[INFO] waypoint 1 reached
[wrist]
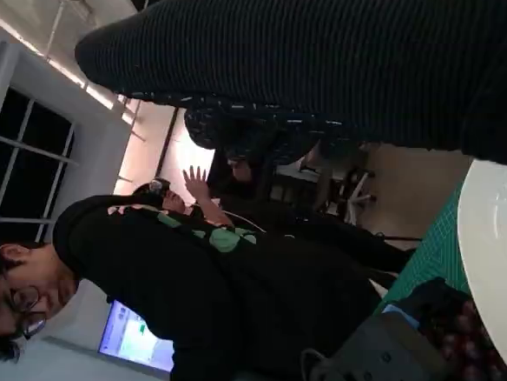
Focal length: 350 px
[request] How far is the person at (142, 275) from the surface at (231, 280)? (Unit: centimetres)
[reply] 13.6 cm
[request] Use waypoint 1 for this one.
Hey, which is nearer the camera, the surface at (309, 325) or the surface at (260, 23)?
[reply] The surface at (260, 23)
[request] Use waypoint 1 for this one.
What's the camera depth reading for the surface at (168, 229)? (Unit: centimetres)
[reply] 57.0 cm
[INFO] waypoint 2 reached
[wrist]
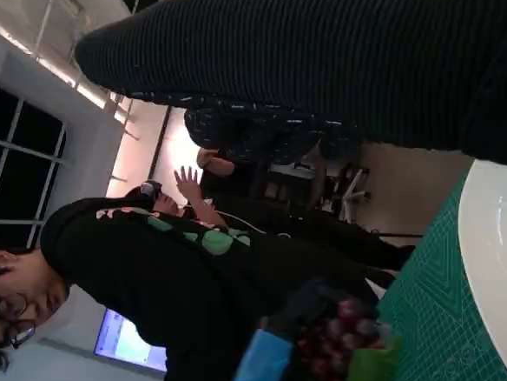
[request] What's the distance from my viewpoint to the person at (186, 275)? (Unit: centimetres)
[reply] 50.0 cm
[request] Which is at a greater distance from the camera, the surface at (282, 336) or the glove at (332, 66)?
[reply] The surface at (282, 336)
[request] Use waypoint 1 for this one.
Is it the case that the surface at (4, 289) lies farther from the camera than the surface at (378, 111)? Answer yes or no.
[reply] Yes
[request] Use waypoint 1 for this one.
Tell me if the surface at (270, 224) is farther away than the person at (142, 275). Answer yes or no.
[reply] Yes
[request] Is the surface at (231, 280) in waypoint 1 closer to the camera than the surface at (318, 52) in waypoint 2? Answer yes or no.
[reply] No
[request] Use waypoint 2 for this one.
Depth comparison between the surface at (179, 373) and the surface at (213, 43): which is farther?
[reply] The surface at (179, 373)
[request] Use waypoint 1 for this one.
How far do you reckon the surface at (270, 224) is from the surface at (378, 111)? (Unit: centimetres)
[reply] 101.7 cm
